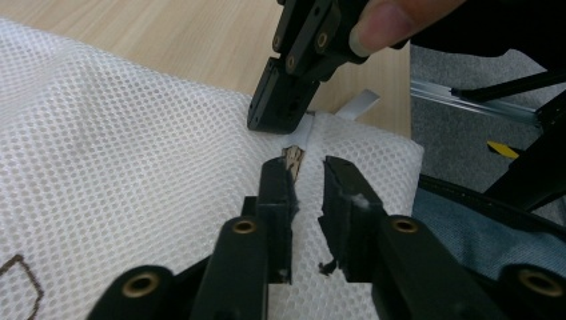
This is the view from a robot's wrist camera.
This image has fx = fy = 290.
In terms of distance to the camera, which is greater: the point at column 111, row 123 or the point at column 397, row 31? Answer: point at column 111, row 123
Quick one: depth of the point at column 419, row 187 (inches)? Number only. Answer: 10
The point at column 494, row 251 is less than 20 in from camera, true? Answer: yes
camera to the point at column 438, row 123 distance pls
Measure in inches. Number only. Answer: 45
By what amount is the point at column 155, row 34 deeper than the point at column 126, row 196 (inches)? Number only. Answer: 2
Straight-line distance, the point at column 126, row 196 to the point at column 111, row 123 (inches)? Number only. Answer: 2
